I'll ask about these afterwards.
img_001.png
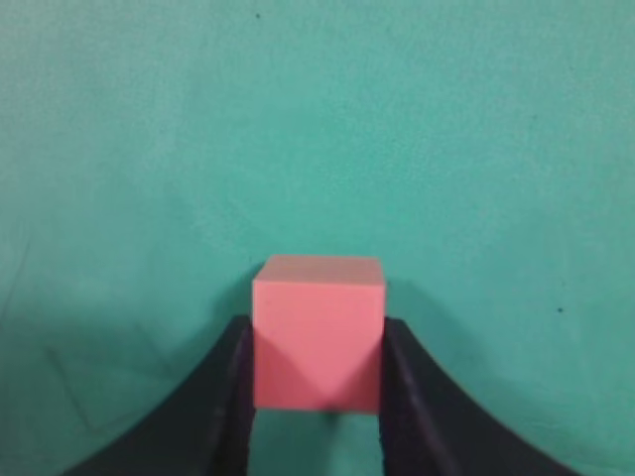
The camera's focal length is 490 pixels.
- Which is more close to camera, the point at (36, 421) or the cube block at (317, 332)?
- The cube block at (317, 332)
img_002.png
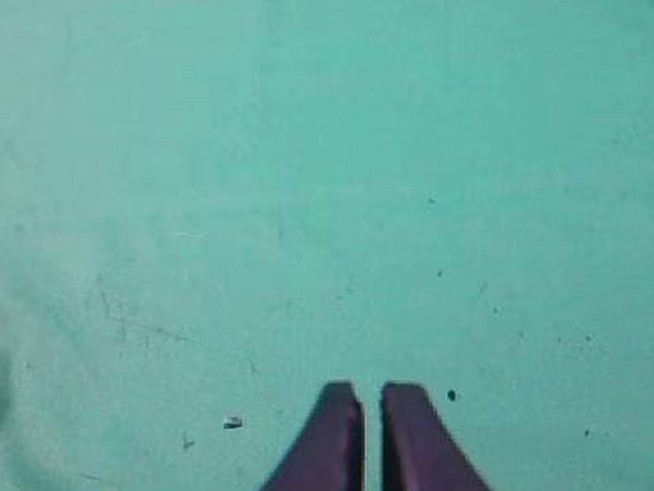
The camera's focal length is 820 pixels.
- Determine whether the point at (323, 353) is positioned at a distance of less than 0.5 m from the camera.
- Yes
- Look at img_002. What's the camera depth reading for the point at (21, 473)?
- Approximately 0.288 m
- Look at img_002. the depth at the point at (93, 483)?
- Approximately 0.282 m
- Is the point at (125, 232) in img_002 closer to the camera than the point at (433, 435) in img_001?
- No
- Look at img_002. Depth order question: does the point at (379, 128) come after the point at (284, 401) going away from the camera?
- Yes
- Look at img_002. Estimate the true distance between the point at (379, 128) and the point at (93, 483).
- Approximately 0.241 m
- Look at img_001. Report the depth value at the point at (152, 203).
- Approximately 0.156 m
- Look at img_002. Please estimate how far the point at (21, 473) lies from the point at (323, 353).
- Approximately 0.110 m
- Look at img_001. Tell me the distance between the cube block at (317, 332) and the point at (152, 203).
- Approximately 0.077 m
